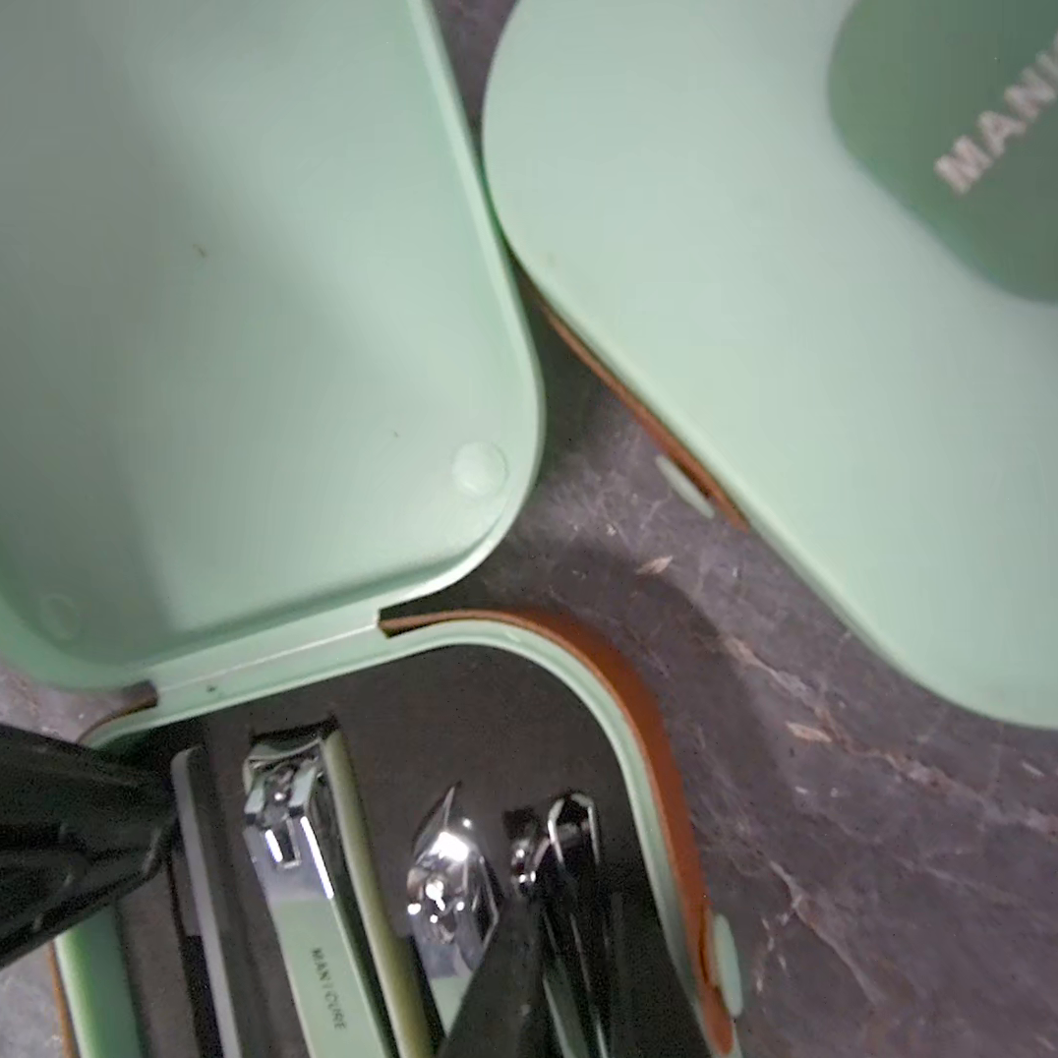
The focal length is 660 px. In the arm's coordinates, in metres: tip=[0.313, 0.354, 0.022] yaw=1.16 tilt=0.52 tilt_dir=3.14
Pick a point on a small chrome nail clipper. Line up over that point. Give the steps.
Small chrome nail clipper: pixel (563, 839)
Going straight down, the gripper lands at: (588, 942)
Offset right in the picture: about -0.004 m
Offset up in the picture: about 0.014 m
Picture right, in the arm's axes = (cos(yaw), sin(yaw)) = (cos(1.16), sin(1.16)) = (0.399, 0.917)
Picture up, in the arm's axes = (-sin(yaw), cos(yaw)) = (-0.917, 0.399)
Move = offset right * picture right + offset up * picture up = -0.004 * (0.399, 0.917) + 0.014 * (-0.917, 0.399) = (-0.014, 0.002) m
Target = tip + move = (0.313, 0.354) + (-0.014, 0.002) = (0.299, 0.356) m
Distance to move = sqrt((-0.014)^2 + 0.002^2) = 0.014 m
Lined up already (within 0.02 m)? 0.014 < 0.02, so yes
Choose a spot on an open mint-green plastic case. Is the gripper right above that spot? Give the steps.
Open mint-green plastic case: pixel (140, 305)
Going straight down, the gripper lands at: (588, 942)
Offset right in the picture: about -0.067 m
Offset up in the picture: about 0.088 m
Picture right, in the arm's axes = (cos(yaw), sin(yaw)) = (cos(1.16), sin(1.16)) = (0.399, 0.917)
Picture up, in the arm's axes = (-sin(yaw), cos(yaw)) = (-0.917, 0.399)
Move = offset right * picture right + offset up * picture up = -0.067 * (0.399, 0.917) + 0.088 * (-0.917, 0.399) = (-0.107, -0.026) m
Target = tip + move = (0.313, 0.354) + (-0.107, -0.026) = (0.206, 0.328) m
Distance to move = sqrt((-0.107)^2 + (-0.026)^2) = 0.110 m
Lined up (within 0.02 m)? 0.110 >= 0.02, so no
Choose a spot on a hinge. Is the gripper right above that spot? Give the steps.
Hinge: pixel (265, 662)
Going straight down, the gripper lands at: (588, 942)
Offset right in the picture: about -0.052 m
Offset up in the picture: about 0.037 m
Picture right, in the arm's axes = (cos(yaw), sin(yaw)) = (cos(1.16), sin(1.16)) = (0.399, 0.917)
Picture up, in the arm's axes = (-sin(yaw), cos(yaw)) = (-0.917, 0.399)
Move = offset right * picture right + offset up * picture up = -0.052 * (0.399, 0.917) + 0.037 * (-0.917, 0.399) = (-0.055, -0.033) m
Target = tip + move = (0.313, 0.354) + (-0.055, -0.033) = (0.258, 0.321) m
Distance to move = sqrt((-0.055)^2 + (-0.033)^2) = 0.064 m
Lined up (within 0.02 m)? 0.064 >= 0.02, so no
